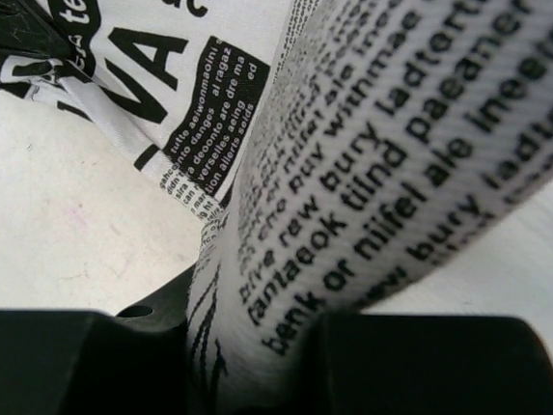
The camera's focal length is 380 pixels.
closer: pixel (177,274) or pixel (523,242) = pixel (523,242)
depth at pixel (44,91) (inches) = 9.3
depth offset pixel (71,207) relative to pixel (149,131) (inches) = 3.0
camera proximity pixel (431,290) vs pixel (47,232) = pixel (431,290)
